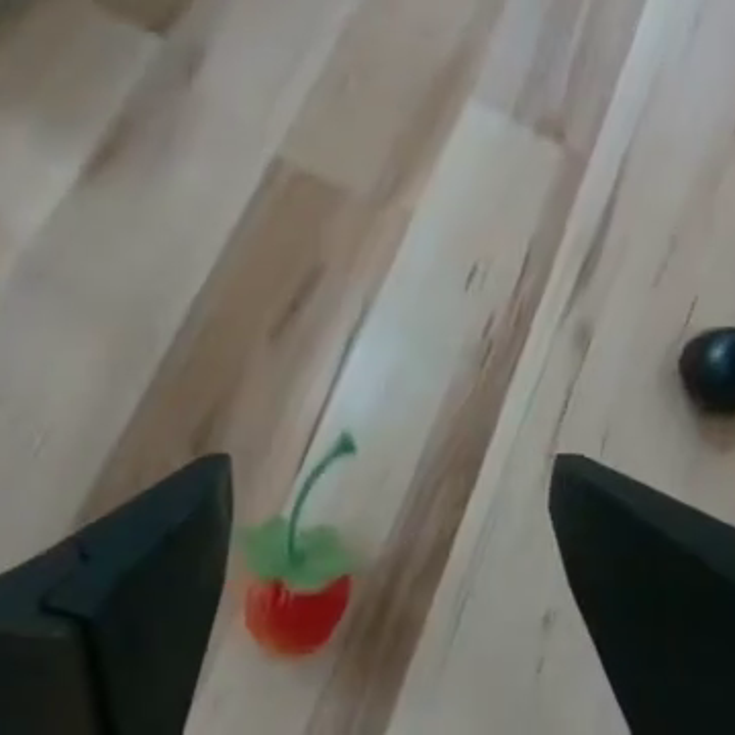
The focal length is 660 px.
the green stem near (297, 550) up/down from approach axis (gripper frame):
4.1 centimetres down
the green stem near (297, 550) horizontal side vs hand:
left
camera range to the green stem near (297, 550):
16.3 centimetres
